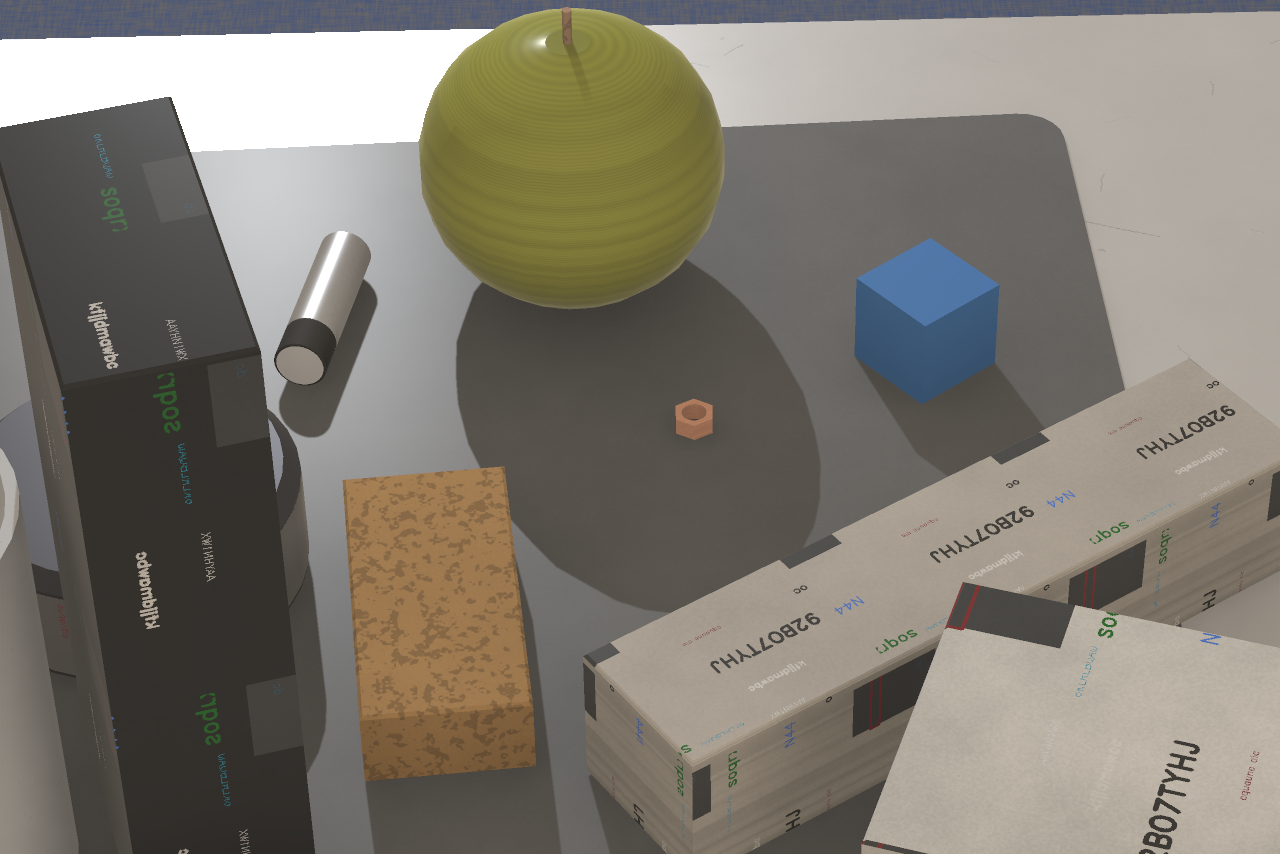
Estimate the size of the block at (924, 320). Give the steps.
True span ≈ 4.3 cm
Edges: (858, 358), (994, 281)
Span in the image = √((994 − 858)² + (358 − 281)²) = 156 px
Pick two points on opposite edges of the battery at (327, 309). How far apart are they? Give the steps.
True span ≈ 1.4 cm
Edges: (298, 298), (347, 318)
Span in the image = √((347 − 298)² + (318 − 298)²) = 53 px
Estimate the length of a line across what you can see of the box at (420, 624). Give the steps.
True span ≈ 4.0 cm
Edges: (353, 630), (521, 616)
Span in the image = √((521 − 353)² + (630 − 616)²) = 169 px
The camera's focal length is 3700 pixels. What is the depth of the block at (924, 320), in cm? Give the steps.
Distance from the camera = focal length × true span ÷ span in the image = 3700 × 4.3 ÷ 156 = 102.0 cm
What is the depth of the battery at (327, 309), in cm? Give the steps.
Distance from the camera = focal length × true span ÷ span in the image = 3700 × 1.4 ÷ 53 = 97.7 cm
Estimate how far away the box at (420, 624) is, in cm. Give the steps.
Distance from the camera = focal length × true span ÷ span in the image = 3700 × 4.0 ÷ 169 = 87.6 cm
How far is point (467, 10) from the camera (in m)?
2.264
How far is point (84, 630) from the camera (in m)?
0.806
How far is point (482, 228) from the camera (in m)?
0.971
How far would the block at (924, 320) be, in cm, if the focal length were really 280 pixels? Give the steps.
Distance from the camera = focal length × true span ÷ span in the image = 280 × 4.3 ÷ 156 = 7.7 cm
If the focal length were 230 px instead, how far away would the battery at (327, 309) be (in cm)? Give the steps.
Distance from the camera = focal length × true span ÷ span in the image = 230 × 1.4 ÷ 53 = 6.1 cm
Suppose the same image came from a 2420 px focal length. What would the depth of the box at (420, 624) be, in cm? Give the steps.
Distance from the camera = focal length × true span ÷ span in the image = 2420 × 4.0 ÷ 169 = 57.3 cm
